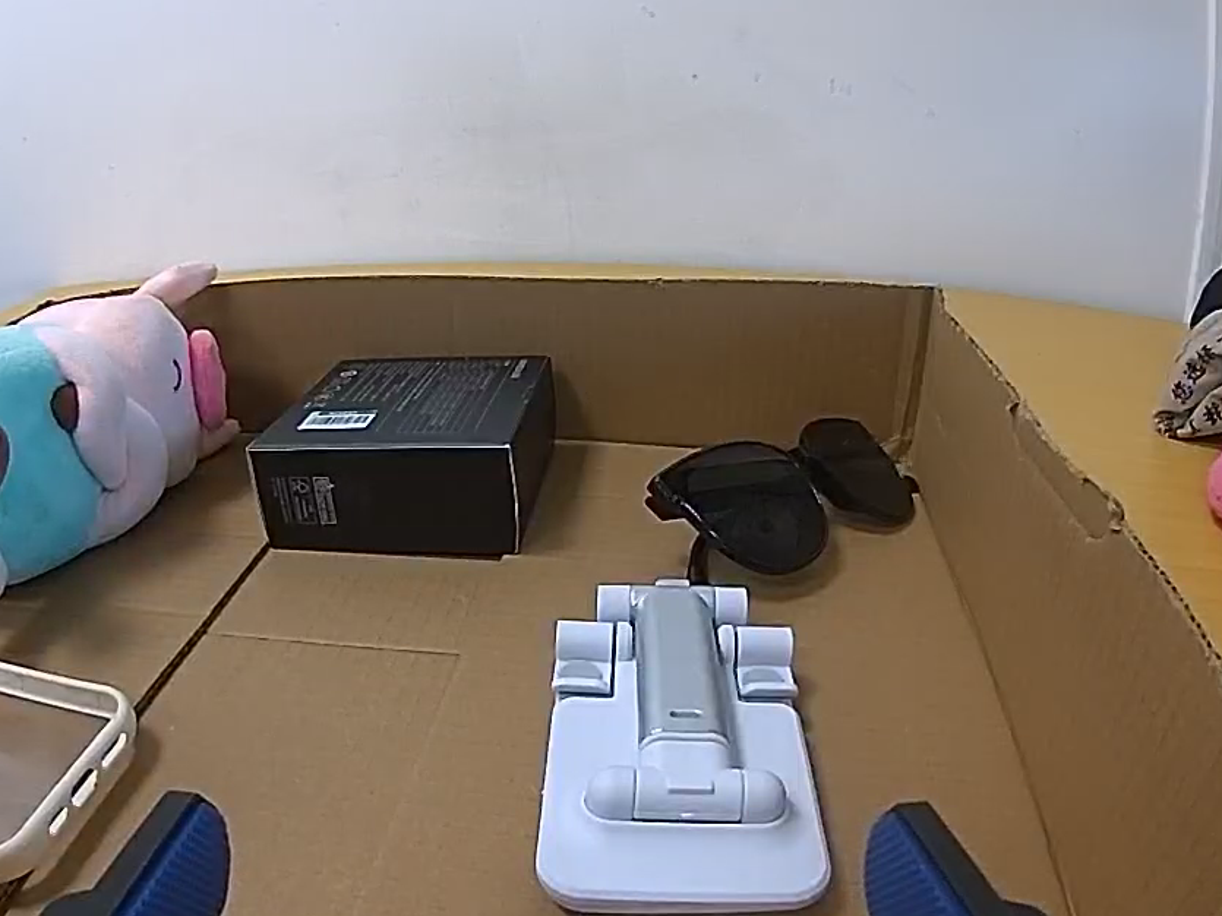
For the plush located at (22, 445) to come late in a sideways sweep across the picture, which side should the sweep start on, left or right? Right
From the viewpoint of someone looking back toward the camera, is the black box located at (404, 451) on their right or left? Right
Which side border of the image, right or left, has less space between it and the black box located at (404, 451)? Left
